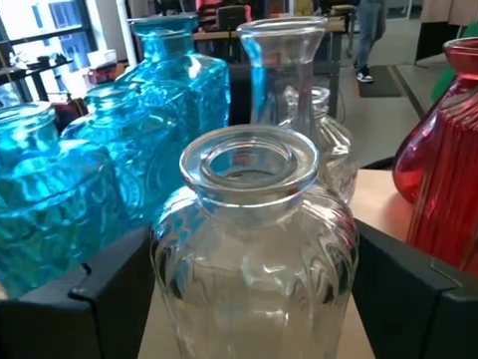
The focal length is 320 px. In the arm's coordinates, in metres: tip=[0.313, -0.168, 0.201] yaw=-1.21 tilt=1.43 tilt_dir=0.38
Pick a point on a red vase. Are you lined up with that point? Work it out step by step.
Red vase: pixel (470, 171)
Going straight down, the gripper lands at: (248, 233)
Error right in the image ~ 0.092 m
Error up in the image ~ 0.029 m
Image right, in the arm's axes = (cos(yaw), sin(yaw)) = (cos(-1.21), sin(-1.21)) = (0.353, -0.936)
Image up, in the arm's axes = (-sin(yaw), cos(yaw)) = (0.936, 0.353)
Move = error right * image right + error up * image up = 0.092 * (0.353, -0.936) + 0.029 * (0.936, 0.353) = (0.060, -0.076) m
New position = tip + move = (0.313, -0.168) + (0.060, -0.076) = (0.373, -0.244) m
Distance to move = sqrt(0.060**2 + (-0.076)**2) = 0.097 m
Lined up (within 0.02 m)? 0.097 >= 0.02, so no
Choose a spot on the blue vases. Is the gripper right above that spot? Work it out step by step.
Blue vases: pixel (32, 199)
Going straight down, the gripper lands at: (248, 233)
Error right in the image ~ -0.080 m
Error up in the image ~ 0.016 m
Image right, in the arm's axes = (cos(yaw), sin(yaw)) = (cos(-1.21), sin(-1.21)) = (0.353, -0.936)
Image up, in the arm's axes = (-sin(yaw), cos(yaw)) = (0.936, 0.353)
Move = error right * image right + error up * image up = -0.080 * (0.353, -0.936) + 0.016 * (0.936, 0.353) = (-0.013, 0.081) m
New position = tip + move = (0.313, -0.168) + (-0.013, 0.081) = (0.300, -0.087) m
Distance to move = sqrt((-0.013)**2 + 0.081**2) = 0.082 m
Lined up (within 0.02 m)? 0.082 >= 0.02, so no
